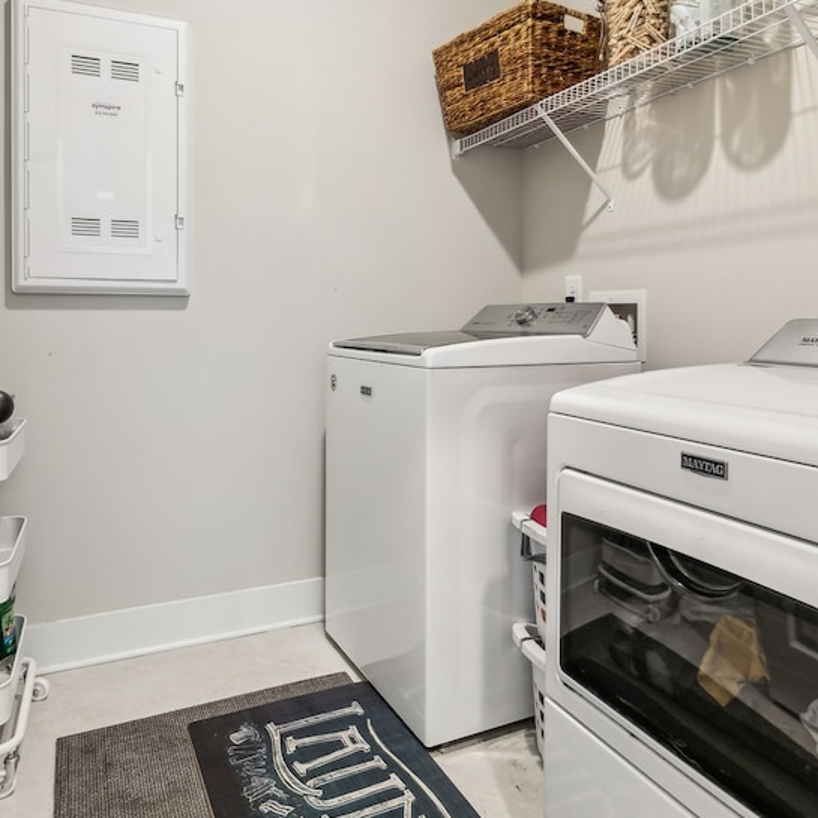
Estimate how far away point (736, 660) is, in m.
0.941
